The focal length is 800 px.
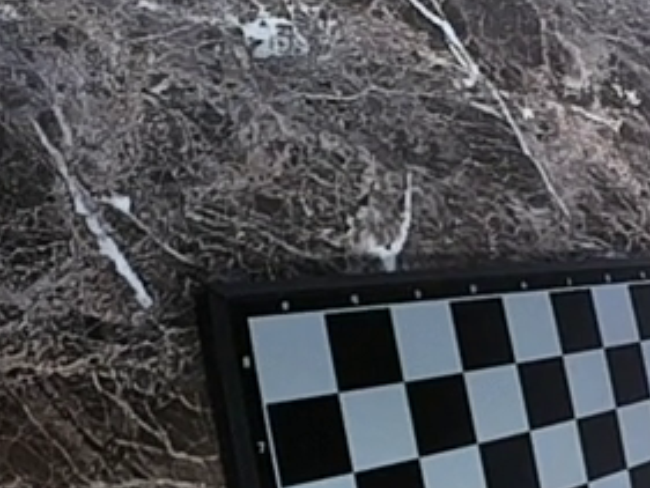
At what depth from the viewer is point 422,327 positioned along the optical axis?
333 mm

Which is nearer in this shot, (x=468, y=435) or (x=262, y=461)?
(x=262, y=461)

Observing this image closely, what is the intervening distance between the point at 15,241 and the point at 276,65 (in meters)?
0.14

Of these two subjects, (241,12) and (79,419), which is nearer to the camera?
(79,419)

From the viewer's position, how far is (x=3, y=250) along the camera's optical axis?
27.4cm

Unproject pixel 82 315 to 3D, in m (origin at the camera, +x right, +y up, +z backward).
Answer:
(-0.089, -0.025, -0.282)

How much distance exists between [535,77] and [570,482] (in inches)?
9.07

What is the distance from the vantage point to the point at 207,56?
340 millimetres

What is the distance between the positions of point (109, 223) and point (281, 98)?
10.0cm

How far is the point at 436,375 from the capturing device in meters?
0.33

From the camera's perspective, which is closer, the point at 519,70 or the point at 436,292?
the point at 436,292

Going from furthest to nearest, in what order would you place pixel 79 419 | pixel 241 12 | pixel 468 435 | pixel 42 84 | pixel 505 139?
pixel 505 139 > pixel 241 12 > pixel 468 435 > pixel 42 84 > pixel 79 419

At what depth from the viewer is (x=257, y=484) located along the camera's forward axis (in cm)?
27.7

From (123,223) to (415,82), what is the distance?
172 mm

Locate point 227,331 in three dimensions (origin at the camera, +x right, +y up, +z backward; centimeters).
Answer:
(-3.6, -3.2, -29.0)

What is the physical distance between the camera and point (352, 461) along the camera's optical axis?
0.30 m

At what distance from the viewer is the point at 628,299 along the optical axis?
1.328ft

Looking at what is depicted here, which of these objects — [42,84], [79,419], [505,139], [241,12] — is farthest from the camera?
[505,139]

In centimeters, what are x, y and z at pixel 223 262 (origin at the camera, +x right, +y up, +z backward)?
(-4.1, -0.7, -31.5)

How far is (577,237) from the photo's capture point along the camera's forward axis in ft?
1.39

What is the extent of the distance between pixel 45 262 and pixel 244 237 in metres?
0.08

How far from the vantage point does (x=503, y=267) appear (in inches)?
14.47

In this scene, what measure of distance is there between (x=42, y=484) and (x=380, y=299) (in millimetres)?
153
